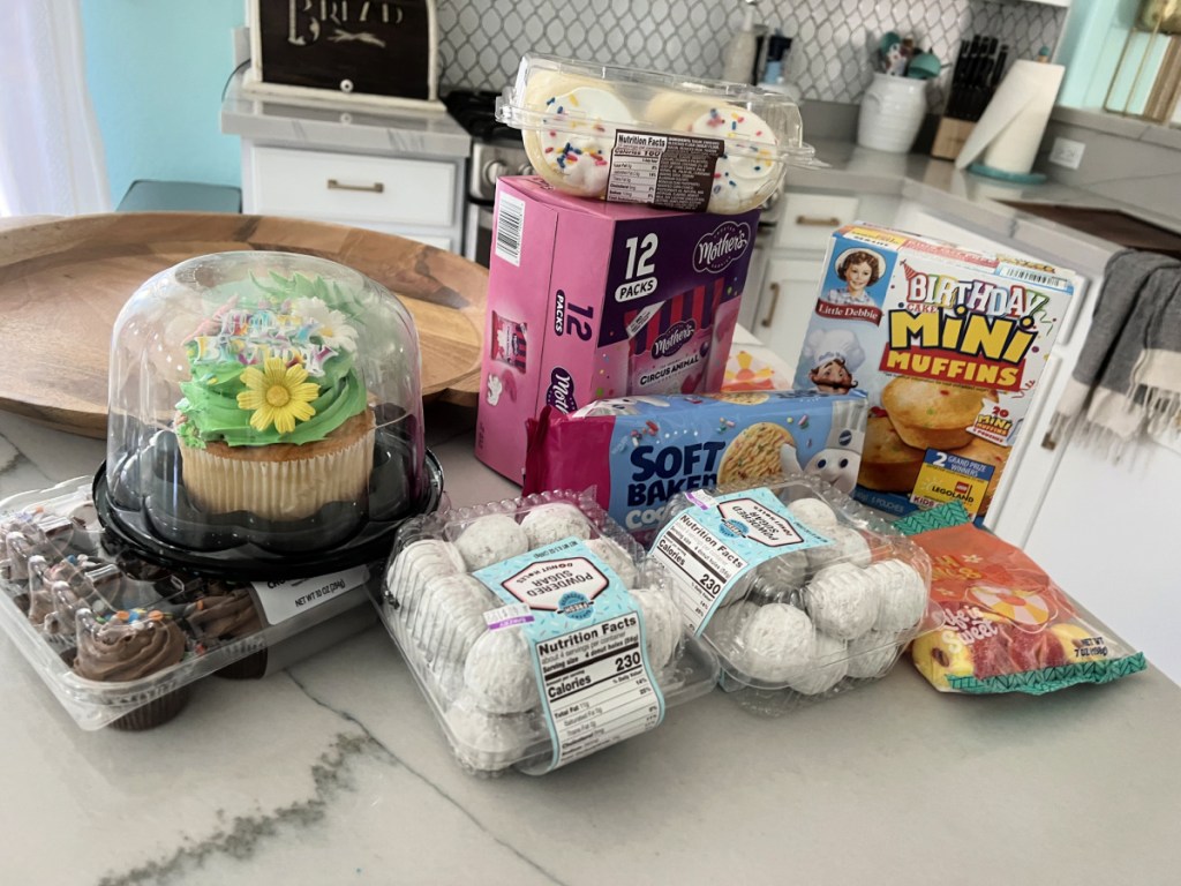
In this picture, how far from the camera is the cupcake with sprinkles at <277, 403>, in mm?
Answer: That's 585mm.
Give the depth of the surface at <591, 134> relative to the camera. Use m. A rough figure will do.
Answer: Maybe 0.68m.
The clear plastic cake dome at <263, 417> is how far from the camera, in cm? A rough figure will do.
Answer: Somewhere near 58cm.
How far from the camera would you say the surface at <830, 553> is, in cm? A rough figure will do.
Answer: The surface at <830, 553> sits about 62cm away.
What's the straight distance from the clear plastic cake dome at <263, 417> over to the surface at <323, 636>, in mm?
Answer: approx 109mm
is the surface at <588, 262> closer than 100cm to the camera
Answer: Yes
